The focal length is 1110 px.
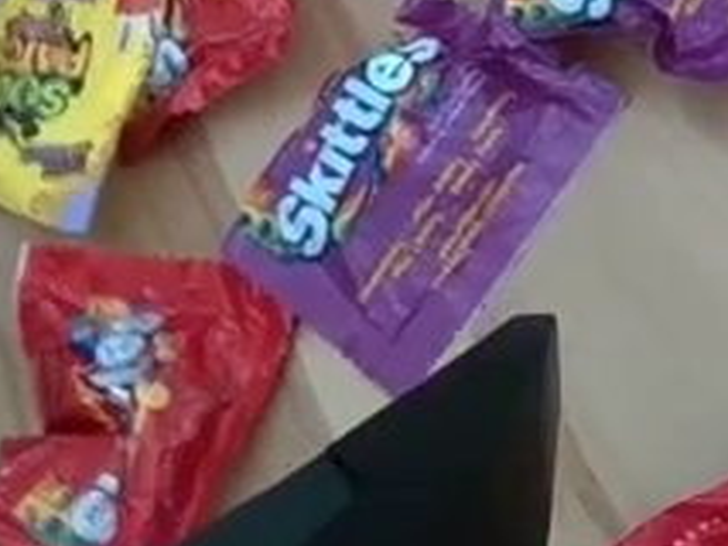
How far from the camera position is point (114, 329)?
0.276 metres

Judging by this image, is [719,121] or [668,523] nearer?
[668,523]

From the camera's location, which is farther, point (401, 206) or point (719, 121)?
point (401, 206)

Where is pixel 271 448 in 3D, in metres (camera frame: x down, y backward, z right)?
(0.038, -0.263, -0.018)

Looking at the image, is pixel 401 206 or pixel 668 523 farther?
pixel 401 206

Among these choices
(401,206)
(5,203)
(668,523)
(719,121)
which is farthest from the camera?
(5,203)

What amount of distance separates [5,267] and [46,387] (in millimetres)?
45

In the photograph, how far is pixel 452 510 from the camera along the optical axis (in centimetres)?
7.0

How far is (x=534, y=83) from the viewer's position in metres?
0.247

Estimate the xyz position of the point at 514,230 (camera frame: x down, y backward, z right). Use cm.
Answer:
(-0.9, -24.5, 3.3)

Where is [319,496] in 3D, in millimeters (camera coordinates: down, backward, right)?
(13, -72, -2)

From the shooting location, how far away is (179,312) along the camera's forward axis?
274 mm

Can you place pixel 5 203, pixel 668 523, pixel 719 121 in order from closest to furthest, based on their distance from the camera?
pixel 668 523 < pixel 719 121 < pixel 5 203

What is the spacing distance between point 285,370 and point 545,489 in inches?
6.83

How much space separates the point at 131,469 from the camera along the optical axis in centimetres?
26.3

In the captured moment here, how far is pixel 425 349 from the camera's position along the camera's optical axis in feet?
0.816

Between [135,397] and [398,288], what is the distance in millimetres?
63

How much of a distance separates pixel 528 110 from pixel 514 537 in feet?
0.561

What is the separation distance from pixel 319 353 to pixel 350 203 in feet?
0.113

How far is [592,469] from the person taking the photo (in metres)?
0.224

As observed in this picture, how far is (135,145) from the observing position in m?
0.300

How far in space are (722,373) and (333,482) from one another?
160mm

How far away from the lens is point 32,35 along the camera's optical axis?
1.023ft
